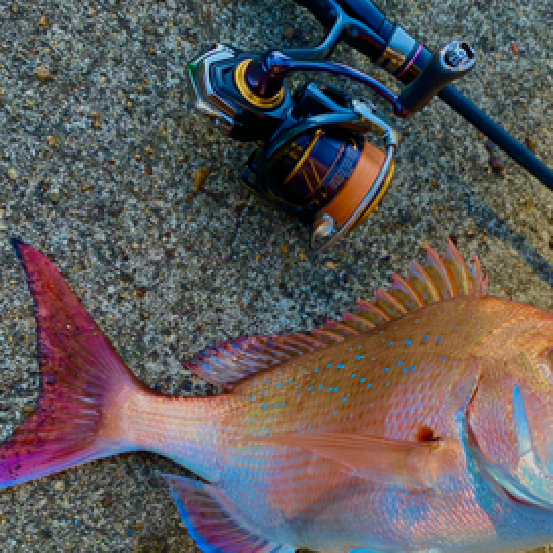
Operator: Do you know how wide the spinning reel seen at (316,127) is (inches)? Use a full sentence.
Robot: The estimated width of the spinning reel seen at (316,127) is 4.1 inches.
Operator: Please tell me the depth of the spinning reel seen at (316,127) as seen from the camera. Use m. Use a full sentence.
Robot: The depth of the spinning reel seen at (316,127) is 0.359 meters.
